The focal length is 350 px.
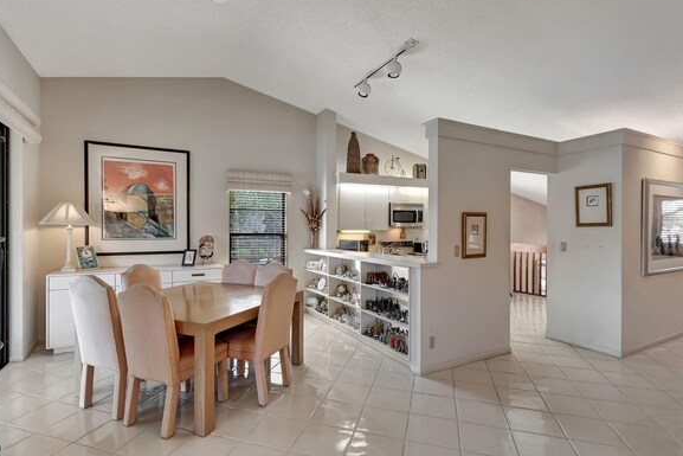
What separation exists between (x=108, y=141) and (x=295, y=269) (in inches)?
114

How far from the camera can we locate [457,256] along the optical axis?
328cm

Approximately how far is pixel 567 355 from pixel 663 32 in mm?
2827

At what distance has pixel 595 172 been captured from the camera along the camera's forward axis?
12.0ft

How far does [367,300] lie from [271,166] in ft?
8.15

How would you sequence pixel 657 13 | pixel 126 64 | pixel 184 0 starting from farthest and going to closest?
pixel 126 64
pixel 184 0
pixel 657 13

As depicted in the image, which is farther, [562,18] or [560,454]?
[562,18]

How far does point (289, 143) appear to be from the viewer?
528cm

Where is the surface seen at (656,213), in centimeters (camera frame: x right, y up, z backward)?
(335, 15, -379)

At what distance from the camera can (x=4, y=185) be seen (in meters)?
3.16

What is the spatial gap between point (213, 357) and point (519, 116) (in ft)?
13.1

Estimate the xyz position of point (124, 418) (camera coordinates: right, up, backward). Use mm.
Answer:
(-1428, -1256, -2226)

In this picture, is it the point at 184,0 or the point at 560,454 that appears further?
the point at 184,0

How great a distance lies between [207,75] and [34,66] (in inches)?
70.3

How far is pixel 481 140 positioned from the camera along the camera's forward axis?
337 centimetres

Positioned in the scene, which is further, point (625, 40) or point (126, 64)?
point (126, 64)

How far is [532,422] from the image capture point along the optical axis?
231 centimetres

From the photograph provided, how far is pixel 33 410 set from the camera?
2.36m

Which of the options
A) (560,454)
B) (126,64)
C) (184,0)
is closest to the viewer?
(560,454)

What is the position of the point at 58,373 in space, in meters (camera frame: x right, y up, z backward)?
(-2.50, -1.29, -2.98)

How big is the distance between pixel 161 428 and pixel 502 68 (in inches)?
154

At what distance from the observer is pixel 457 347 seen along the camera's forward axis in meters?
3.27

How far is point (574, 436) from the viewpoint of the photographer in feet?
7.05
